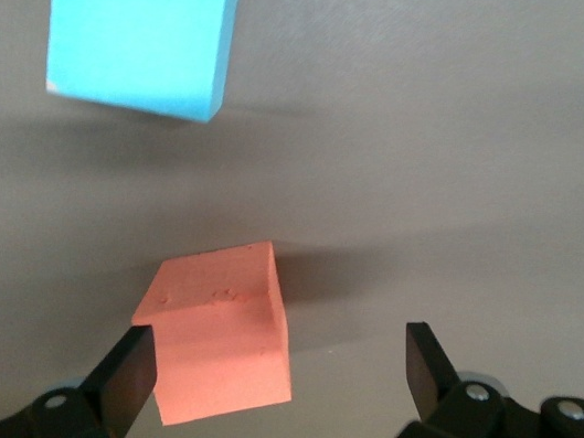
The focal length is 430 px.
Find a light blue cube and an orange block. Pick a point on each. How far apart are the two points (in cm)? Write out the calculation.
Light blue cube: pixel (144, 12), depth ≈ 15.4 cm
Orange block: pixel (212, 306), depth ≈ 18.5 cm
Difference in the image plane ≈ 11.7 cm
Depth difference = 18.5 − 15.4 = 3.1 cm
Straight-line distance = √(difference in the image plane² + depth difference²) = √(11.7² + 3.1²) = 12.1 cm
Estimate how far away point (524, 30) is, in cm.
22.8
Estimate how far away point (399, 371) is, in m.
0.274
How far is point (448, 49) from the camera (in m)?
0.227
